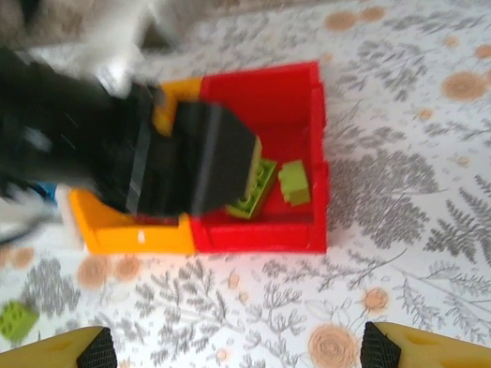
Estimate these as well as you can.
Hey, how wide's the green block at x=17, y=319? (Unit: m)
0.036

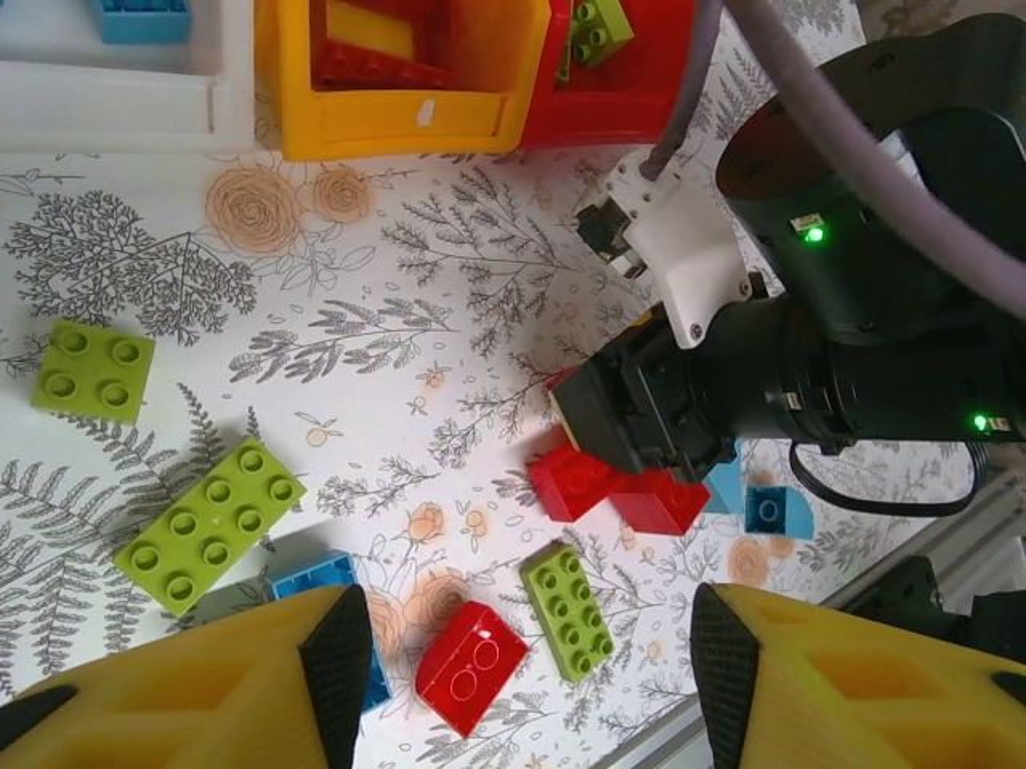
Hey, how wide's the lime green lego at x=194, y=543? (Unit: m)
0.030

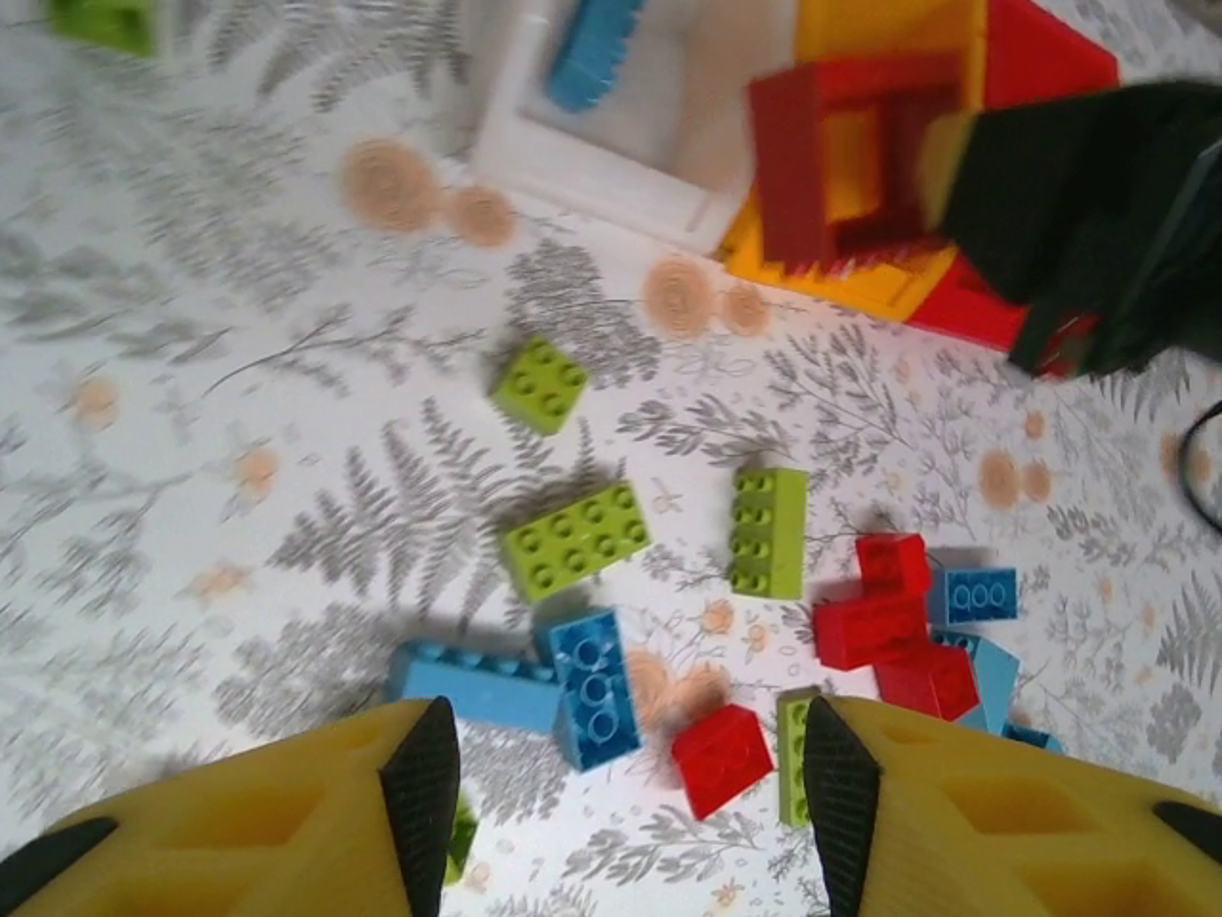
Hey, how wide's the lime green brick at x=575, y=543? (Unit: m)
0.030

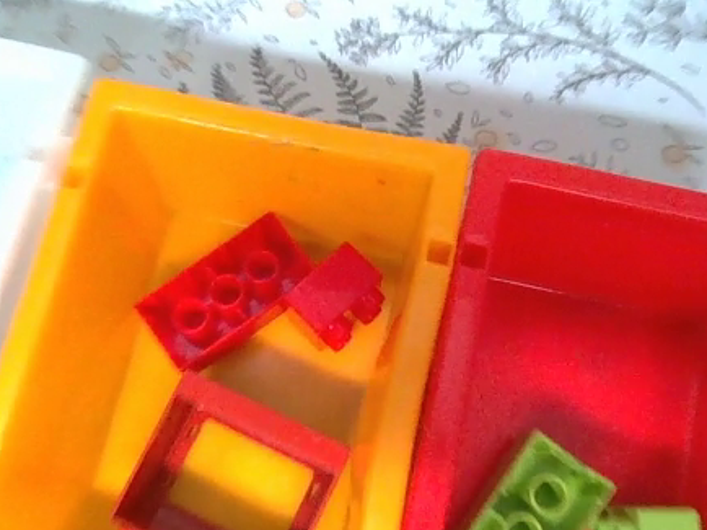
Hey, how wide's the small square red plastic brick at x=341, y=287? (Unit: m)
0.032

